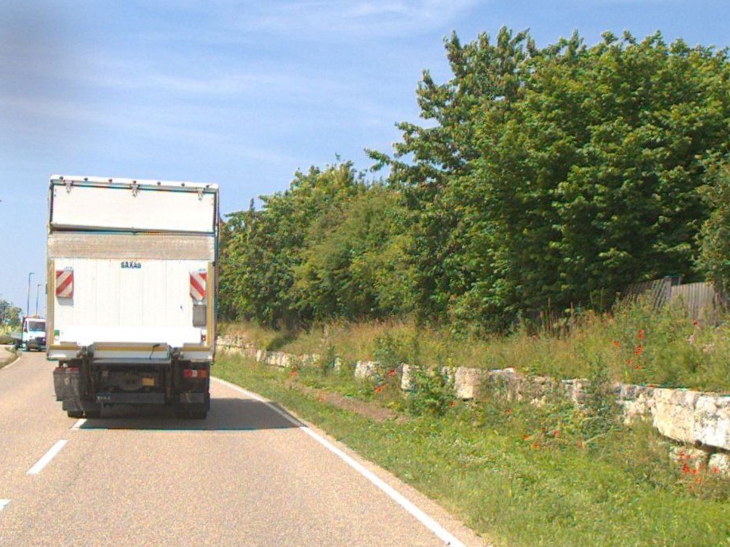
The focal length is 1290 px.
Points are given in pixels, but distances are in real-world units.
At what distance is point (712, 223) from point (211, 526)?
33.7ft

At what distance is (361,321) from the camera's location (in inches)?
1504

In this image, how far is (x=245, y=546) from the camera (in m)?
8.88

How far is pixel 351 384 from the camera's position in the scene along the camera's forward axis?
3433 cm

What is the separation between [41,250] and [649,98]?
10822mm

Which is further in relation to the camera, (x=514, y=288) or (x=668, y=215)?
(x=514, y=288)

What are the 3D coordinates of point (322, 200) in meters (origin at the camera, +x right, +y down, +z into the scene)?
(-1.79, -2.86, 53.55)

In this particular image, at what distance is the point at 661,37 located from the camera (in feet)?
73.1

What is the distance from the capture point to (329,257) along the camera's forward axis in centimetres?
4269

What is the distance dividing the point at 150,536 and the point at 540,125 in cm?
1567

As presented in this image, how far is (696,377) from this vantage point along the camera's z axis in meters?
14.7

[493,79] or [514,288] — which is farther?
[493,79]

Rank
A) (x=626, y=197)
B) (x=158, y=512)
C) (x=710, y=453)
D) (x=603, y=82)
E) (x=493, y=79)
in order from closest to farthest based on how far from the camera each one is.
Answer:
(x=158, y=512) < (x=710, y=453) < (x=626, y=197) < (x=603, y=82) < (x=493, y=79)

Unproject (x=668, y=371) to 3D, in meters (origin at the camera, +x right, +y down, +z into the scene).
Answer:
(3.57, 1.12, 15.51)

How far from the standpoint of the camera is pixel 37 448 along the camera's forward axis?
15429 mm

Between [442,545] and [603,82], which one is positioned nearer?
[442,545]

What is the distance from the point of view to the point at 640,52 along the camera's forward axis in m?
22.2

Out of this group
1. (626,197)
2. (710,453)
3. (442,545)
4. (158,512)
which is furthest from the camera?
(626,197)

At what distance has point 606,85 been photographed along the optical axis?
22309 mm

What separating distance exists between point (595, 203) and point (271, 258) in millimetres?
30869

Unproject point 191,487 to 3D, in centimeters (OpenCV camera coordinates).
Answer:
(-166, 195, 1215)

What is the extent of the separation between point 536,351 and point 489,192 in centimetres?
440

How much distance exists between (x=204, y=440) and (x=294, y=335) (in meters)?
37.4
